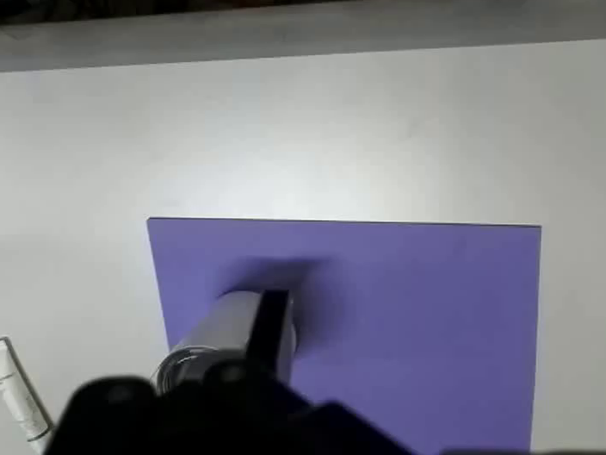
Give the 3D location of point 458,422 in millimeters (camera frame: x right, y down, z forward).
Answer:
(139, 174, 550)

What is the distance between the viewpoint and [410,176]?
0.483 m

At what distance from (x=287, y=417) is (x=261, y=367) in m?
0.023

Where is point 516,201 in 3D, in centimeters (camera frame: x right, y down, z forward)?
(16.1, -2.0, 46.9)

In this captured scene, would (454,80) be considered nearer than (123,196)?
Yes

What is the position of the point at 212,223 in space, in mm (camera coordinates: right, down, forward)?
(-76, -3, 542)

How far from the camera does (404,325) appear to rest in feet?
1.737

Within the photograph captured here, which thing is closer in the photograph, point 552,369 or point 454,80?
point 454,80

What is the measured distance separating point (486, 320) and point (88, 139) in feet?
1.194

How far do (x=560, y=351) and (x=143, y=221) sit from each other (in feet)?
1.212

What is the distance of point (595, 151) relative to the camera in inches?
17.38

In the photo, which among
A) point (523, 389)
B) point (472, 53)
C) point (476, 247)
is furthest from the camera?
point (523, 389)

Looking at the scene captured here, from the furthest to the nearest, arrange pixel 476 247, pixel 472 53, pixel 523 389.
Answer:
1. pixel 523 389
2. pixel 476 247
3. pixel 472 53

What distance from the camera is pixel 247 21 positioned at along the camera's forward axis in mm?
479

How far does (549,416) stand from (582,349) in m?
0.072

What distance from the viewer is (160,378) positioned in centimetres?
48.6

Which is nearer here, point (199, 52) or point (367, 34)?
point (367, 34)

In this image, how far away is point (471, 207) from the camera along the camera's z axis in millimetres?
479

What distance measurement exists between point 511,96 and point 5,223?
1.492 feet

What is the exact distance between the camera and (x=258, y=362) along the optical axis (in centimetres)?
12.4

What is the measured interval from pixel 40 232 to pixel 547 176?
440mm

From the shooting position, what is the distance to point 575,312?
0.488 meters

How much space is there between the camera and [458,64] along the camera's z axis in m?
0.445
